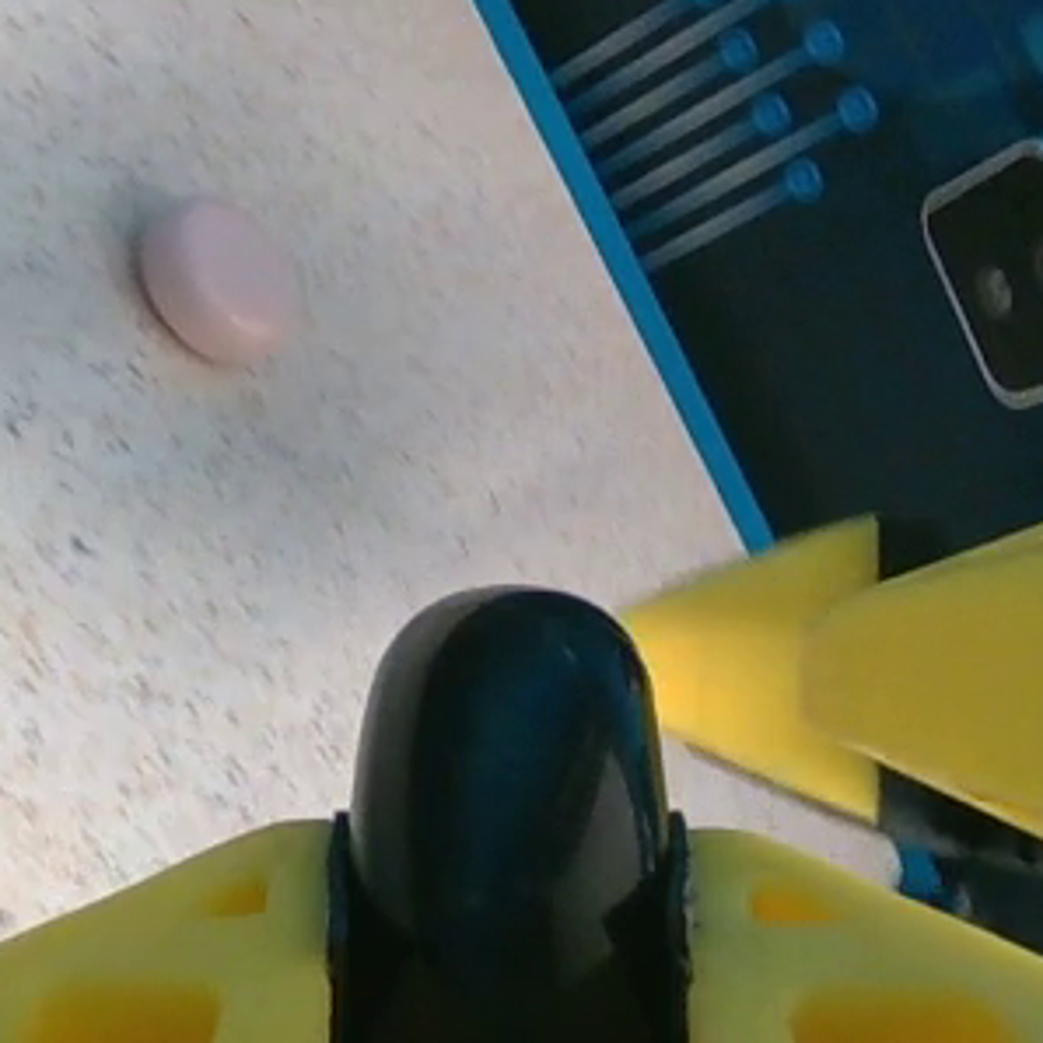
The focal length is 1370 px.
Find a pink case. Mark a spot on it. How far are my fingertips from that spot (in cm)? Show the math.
Where the fingertips would meet: pixel (511, 908), depth ≈ 9.3 cm
Pink case: pixel (218, 281), depth ≈ 37.5 cm
Forward = object depth - fingertip depth = 37.5 - 9.3 = 28.2 cm
Right of the fingertips ≈ -7.7 cm
Down from the fingertips ≈ -6.9 cm
Distance = √(forward² + right² + down²) = √(28.2² + (-7.7)² + (-6.9)²) = 30.0 cm
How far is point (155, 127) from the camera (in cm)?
41.4
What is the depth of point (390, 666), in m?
0.090
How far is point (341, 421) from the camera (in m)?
0.429
